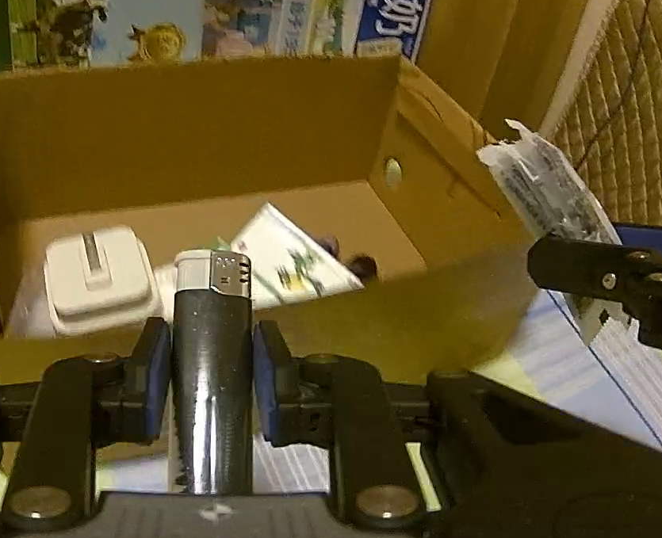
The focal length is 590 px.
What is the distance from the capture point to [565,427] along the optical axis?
0.08 m

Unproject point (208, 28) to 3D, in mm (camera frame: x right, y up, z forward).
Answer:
(-121, 247, 562)

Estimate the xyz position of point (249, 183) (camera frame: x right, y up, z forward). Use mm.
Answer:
(-67, 71, 481)

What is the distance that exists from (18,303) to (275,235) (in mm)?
181

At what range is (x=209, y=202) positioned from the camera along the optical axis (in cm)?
47.5

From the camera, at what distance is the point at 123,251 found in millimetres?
327

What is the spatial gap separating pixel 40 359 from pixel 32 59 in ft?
1.19

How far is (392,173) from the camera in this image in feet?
1.67

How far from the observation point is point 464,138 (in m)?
0.41

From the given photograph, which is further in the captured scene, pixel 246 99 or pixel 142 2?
pixel 142 2

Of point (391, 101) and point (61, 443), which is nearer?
point (61, 443)

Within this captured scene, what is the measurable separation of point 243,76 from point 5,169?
184 millimetres

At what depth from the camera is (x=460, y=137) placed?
41.4 centimetres

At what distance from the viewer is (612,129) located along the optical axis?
0.90 meters

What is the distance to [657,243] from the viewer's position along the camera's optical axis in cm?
21.4

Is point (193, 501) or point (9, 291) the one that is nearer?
point (193, 501)

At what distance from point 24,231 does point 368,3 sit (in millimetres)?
439
